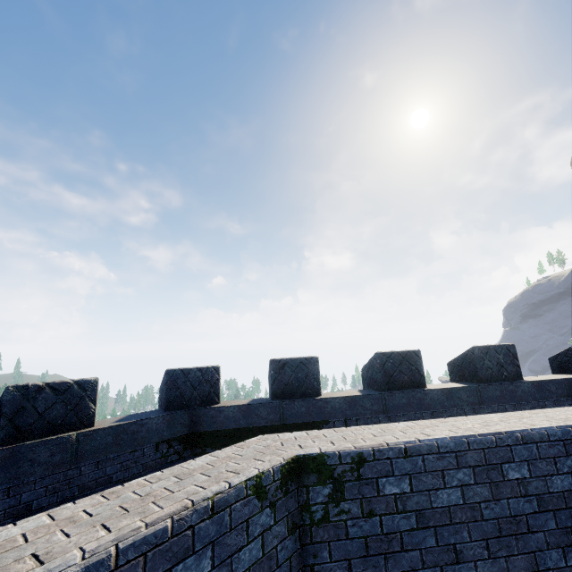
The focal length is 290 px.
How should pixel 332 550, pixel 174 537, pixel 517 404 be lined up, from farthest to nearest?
pixel 517 404 > pixel 332 550 > pixel 174 537

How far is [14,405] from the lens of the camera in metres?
4.73

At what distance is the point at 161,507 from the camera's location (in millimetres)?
2297

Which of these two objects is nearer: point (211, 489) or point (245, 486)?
point (211, 489)

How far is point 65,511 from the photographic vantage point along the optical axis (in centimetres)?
233

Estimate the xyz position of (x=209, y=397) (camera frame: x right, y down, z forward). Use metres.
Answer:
(-1.96, 2.85, 7.32)

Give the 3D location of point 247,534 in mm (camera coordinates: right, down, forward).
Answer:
(-360, 2303, 2646)

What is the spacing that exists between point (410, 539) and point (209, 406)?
203 inches

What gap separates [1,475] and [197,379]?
364cm

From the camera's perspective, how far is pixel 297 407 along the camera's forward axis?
723cm

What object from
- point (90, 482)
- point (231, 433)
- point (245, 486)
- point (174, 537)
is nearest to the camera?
point (174, 537)

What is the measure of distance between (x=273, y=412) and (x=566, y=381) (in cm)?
831

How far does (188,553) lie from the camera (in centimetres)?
222

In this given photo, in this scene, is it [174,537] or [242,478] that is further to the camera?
[242,478]

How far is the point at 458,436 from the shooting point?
11.9 ft

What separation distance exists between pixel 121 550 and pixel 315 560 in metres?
2.24

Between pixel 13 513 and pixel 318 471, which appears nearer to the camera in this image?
pixel 318 471

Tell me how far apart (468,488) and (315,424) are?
4.14 meters

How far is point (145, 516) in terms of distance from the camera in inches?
85.7

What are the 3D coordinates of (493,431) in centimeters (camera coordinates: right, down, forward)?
(270, 189, 372)

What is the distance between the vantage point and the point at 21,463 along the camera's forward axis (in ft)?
14.9

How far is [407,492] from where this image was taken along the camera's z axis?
3375 millimetres

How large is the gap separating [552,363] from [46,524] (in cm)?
1317
